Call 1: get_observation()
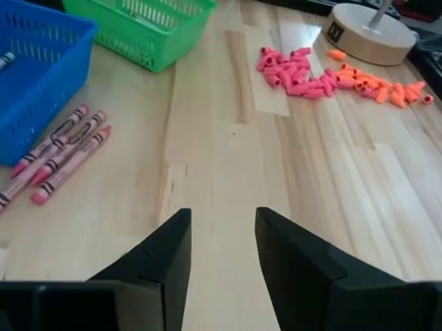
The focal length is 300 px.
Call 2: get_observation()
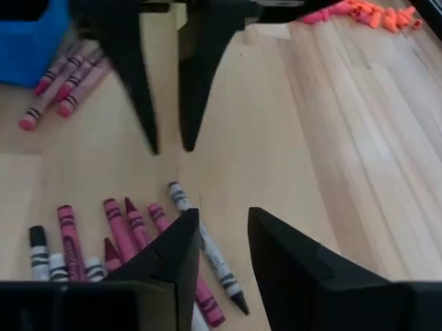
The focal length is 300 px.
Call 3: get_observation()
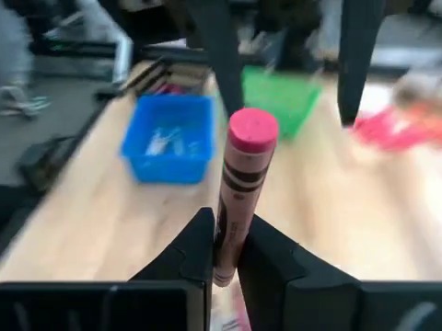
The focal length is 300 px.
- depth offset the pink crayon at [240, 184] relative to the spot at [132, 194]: -31.2 cm
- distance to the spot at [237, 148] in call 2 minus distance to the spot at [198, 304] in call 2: 7.5 cm
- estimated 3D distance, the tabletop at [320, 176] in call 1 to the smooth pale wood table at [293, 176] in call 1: 3.0 cm
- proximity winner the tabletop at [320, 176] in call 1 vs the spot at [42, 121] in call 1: the spot at [42, 121] in call 1
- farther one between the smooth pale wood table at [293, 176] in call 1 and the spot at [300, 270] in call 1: the smooth pale wood table at [293, 176] in call 1
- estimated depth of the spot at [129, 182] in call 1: 23.5 cm
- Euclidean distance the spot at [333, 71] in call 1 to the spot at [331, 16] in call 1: 14.1 cm
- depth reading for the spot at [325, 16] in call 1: 56.0 cm
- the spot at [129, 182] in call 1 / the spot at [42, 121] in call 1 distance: 8.5 cm
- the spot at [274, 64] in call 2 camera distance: 31.3 cm
